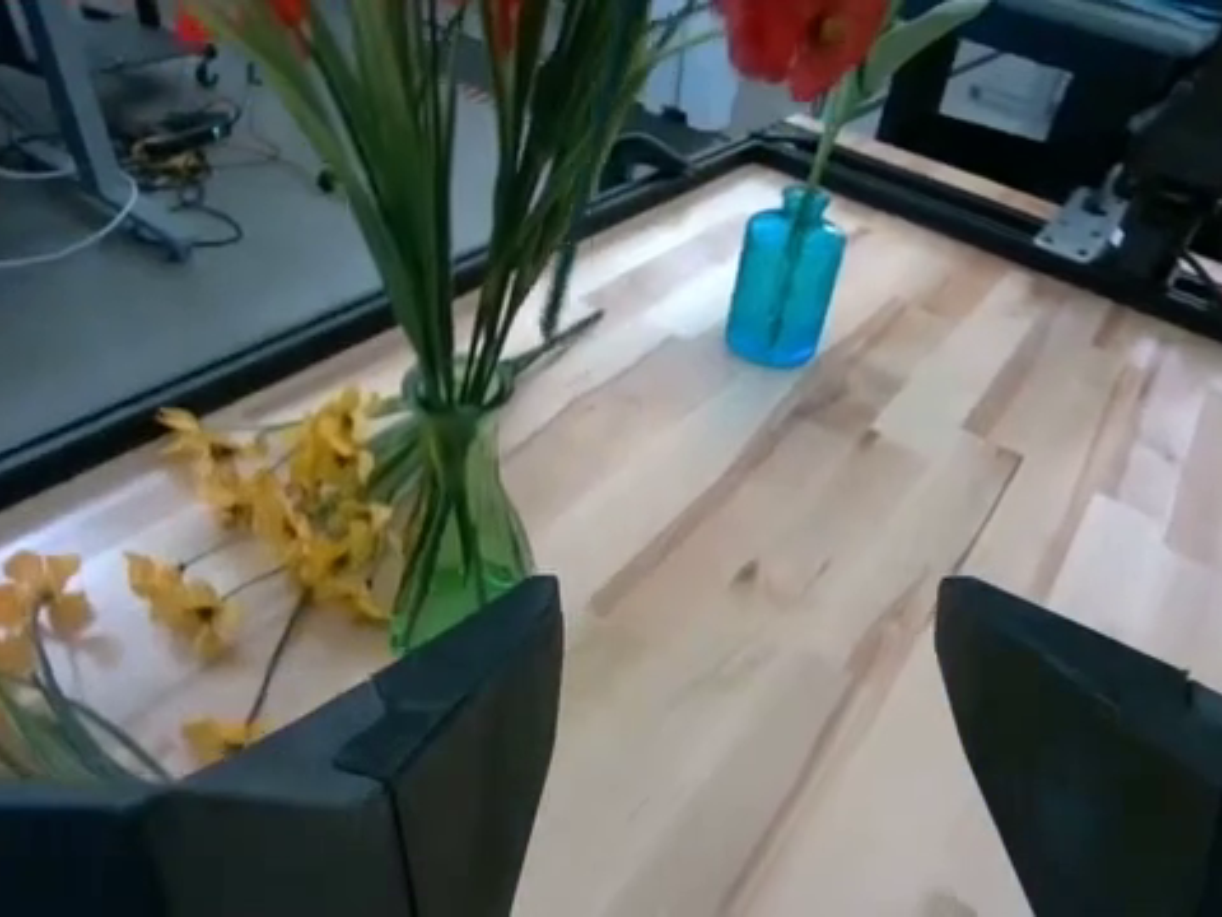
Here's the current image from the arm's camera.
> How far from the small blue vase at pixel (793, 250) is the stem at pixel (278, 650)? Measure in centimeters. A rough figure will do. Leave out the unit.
36
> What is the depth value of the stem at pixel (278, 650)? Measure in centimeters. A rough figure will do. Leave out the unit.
33
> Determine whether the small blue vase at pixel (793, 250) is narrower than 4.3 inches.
yes
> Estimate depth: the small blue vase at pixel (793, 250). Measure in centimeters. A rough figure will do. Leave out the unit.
50
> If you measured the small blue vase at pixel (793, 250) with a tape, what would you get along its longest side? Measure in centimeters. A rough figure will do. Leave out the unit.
11
